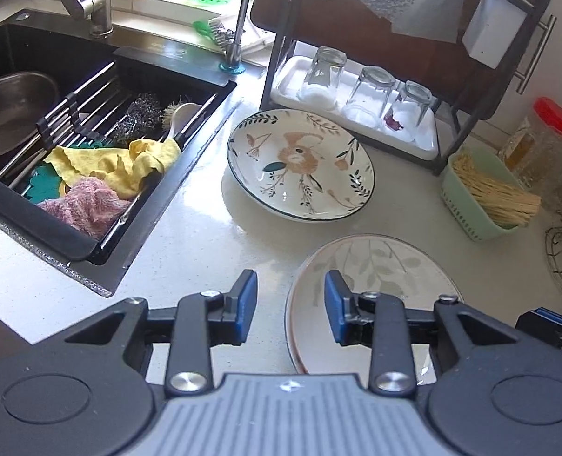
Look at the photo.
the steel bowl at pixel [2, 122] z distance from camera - 23 in
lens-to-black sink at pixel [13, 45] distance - 22 in
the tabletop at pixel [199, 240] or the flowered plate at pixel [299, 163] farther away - The flowered plate
